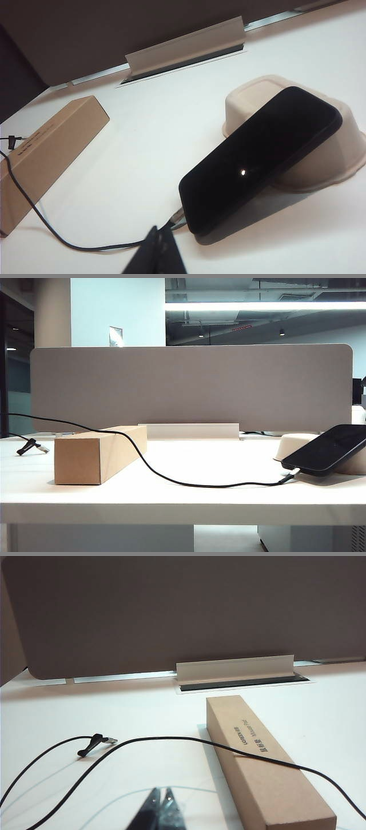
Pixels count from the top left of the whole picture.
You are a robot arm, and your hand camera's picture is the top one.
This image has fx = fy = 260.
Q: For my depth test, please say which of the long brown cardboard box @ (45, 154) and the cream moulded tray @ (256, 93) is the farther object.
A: long brown cardboard box
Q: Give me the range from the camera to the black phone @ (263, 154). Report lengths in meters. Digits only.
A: 0.231
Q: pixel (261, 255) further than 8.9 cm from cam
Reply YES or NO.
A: YES
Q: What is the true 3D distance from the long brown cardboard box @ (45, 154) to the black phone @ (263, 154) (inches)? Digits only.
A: 14.6
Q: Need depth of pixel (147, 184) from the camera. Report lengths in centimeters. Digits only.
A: 35.0
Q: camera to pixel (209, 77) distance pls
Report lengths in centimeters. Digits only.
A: 56.6
